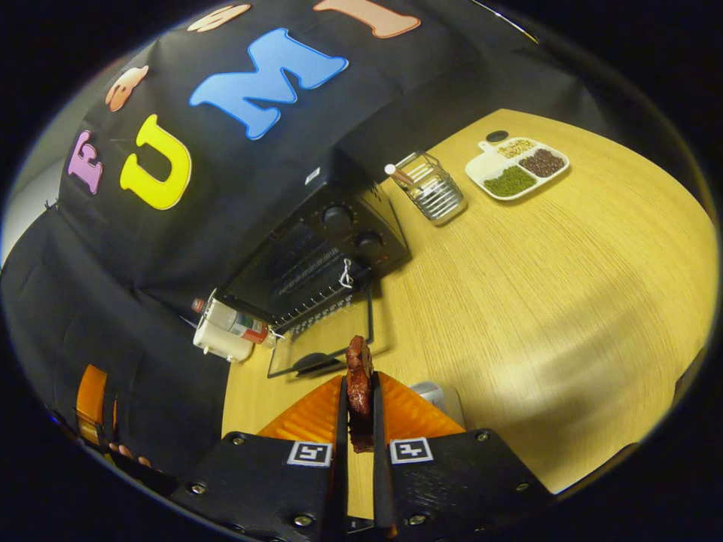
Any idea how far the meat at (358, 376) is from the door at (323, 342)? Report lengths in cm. Roughly 25.7 cm.
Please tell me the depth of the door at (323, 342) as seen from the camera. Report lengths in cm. Roughly 35.5 cm.
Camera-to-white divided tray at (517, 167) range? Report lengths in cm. Roughly 27.4 cm.
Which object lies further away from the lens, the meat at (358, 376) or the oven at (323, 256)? The oven.
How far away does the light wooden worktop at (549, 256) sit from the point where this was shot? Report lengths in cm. Roughly 20.7 cm.
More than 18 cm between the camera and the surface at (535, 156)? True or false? True.
